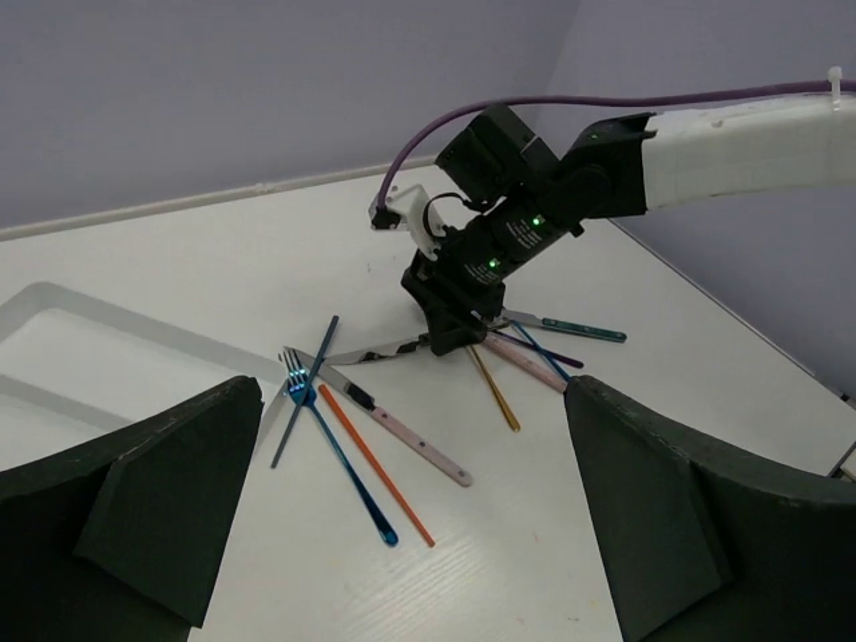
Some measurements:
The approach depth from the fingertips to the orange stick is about one hundred ninety-seven millimetres.
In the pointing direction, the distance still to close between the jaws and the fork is two hundred thirty-five millimetres.
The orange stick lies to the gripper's left.
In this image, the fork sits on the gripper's left.
